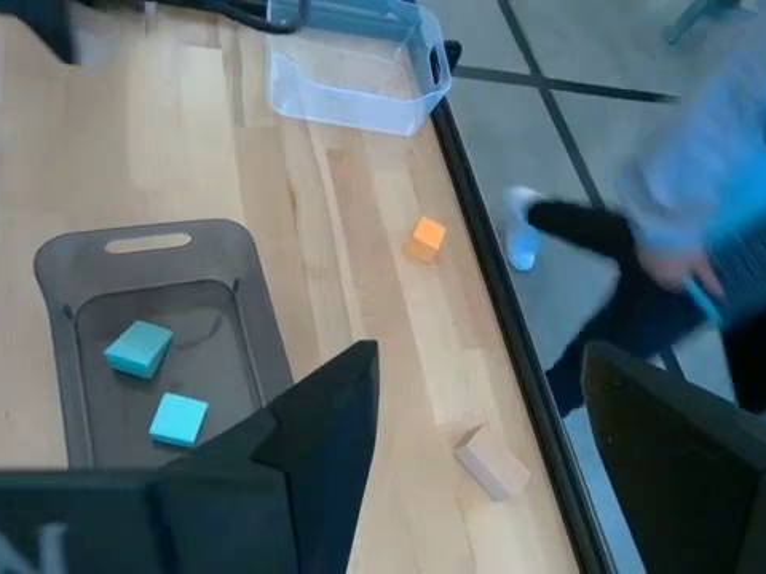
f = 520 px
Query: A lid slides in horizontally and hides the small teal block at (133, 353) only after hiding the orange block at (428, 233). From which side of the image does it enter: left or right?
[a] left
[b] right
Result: b
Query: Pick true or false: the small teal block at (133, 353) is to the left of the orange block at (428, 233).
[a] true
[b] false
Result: a
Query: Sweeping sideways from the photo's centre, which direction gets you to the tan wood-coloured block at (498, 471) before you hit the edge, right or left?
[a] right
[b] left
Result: a
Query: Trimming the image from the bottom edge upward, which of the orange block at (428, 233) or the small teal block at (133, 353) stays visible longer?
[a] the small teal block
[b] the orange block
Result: b
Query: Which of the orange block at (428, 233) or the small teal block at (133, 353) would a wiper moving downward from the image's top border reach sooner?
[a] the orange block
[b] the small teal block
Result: a
